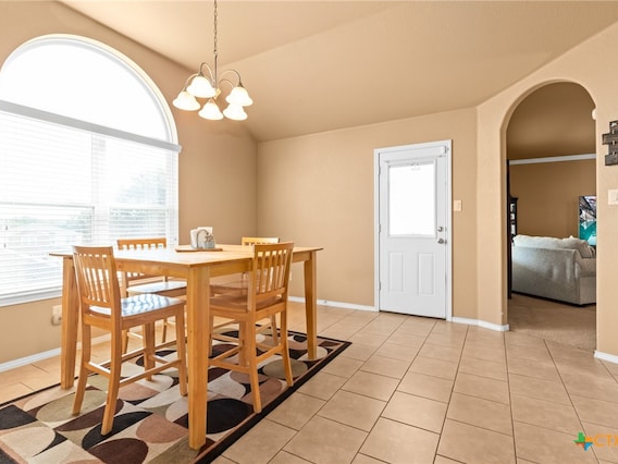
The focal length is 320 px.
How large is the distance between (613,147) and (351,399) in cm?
281

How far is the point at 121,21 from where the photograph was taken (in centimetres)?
291

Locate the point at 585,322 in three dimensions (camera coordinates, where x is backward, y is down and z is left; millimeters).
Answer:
(-3484, 1018, -3105)

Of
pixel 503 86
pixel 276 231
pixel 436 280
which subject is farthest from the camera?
pixel 276 231

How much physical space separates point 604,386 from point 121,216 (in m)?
4.24

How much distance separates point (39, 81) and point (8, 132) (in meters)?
0.55

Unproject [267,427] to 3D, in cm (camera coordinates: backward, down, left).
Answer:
(-175, 106, 23)

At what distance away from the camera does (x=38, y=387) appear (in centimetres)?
220

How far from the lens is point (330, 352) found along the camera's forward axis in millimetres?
2786

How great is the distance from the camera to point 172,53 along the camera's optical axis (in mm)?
3431

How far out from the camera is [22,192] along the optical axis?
8.38 ft

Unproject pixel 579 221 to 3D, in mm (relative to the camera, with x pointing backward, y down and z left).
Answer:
(-6905, -228, -6003)

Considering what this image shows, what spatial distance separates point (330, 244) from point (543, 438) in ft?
10.3

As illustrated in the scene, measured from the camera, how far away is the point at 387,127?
13.3 ft

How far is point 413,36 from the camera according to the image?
2.83 metres

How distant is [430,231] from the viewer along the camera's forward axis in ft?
12.6

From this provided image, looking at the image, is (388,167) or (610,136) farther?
(388,167)

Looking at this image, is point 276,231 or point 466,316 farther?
point 276,231

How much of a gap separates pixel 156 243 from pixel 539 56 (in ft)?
12.6

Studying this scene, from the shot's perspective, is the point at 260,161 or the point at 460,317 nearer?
the point at 460,317

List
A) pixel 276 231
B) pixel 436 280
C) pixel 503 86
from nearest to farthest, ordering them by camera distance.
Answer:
pixel 503 86
pixel 436 280
pixel 276 231

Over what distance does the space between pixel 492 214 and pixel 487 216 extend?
6cm

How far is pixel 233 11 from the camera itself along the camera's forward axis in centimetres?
273
